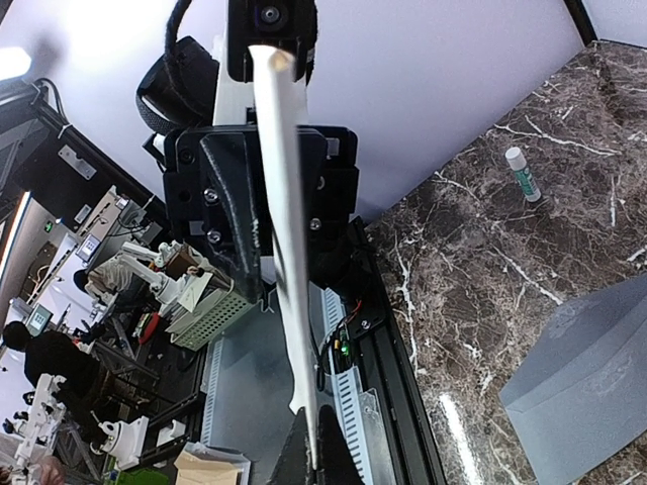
The separation between the fingertips and the small glue stick measures 43 centimeters.
